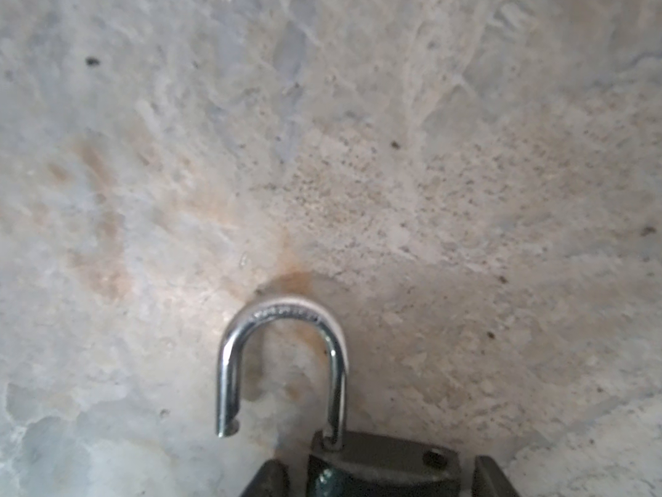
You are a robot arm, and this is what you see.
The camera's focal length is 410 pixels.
How far is the surface at (605,383) from me, looking through this camera, in mm?
88 millimetres
When you look at this photo, can you tell me which of the two, the surface at (119,451) or the surface at (237,8), is positioned farther away from the camera that took it?
the surface at (119,451)
Estimate the camera's range to the surface at (517,41). Use mm.
75 millimetres
Can you tell how far the surface at (628,451) is from the camera, in mm?
91 millimetres
How far is the surface at (281,86) to the surface at (628,451), in mm?
109 millimetres
What's the depth to the surface at (281,86), in mm?
81 millimetres
